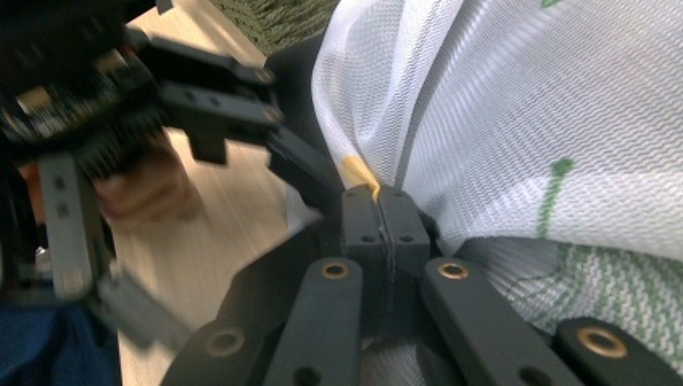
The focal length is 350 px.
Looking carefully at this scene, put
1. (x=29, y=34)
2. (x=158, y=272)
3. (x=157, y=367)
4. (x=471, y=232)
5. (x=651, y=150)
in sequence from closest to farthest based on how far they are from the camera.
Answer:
(x=651, y=150) < (x=471, y=232) < (x=29, y=34) < (x=157, y=367) < (x=158, y=272)

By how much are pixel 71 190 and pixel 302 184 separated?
79mm

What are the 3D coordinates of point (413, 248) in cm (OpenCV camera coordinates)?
(1.6, 1.3, 7.9)

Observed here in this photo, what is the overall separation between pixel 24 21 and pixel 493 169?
14.5 centimetres

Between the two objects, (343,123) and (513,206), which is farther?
(343,123)

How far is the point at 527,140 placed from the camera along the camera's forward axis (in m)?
0.077

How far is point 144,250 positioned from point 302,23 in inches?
7.55

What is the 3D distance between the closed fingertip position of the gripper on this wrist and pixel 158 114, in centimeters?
9.4

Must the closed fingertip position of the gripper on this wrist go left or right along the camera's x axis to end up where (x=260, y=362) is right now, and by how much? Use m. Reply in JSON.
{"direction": "left", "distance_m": 0.021}

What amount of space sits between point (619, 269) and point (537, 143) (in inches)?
1.12

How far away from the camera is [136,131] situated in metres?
0.140

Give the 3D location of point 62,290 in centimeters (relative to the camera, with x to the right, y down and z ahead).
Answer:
(-8.2, 2.9, 10.2)

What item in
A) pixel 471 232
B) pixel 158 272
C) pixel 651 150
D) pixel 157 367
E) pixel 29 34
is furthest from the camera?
pixel 158 272

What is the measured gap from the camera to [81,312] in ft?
0.880

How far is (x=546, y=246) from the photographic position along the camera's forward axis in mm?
73

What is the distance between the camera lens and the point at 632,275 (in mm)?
62

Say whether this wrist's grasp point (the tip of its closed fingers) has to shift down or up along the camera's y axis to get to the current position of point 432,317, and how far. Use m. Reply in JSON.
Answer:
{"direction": "down", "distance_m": 0.018}

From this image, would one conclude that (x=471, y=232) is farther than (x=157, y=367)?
No

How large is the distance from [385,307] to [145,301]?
0.247 feet

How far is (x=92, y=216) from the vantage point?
11.8 cm

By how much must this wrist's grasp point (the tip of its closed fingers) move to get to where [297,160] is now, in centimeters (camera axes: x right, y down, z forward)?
(-2.6, -1.9, 2.3)

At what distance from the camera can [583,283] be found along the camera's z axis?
0.067m

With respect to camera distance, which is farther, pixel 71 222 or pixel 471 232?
pixel 71 222

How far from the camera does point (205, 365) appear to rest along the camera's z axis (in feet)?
0.163

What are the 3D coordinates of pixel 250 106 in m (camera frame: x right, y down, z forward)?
(-0.039, -0.037, 0.151)

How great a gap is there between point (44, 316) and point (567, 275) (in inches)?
13.44

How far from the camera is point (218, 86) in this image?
0.152 meters
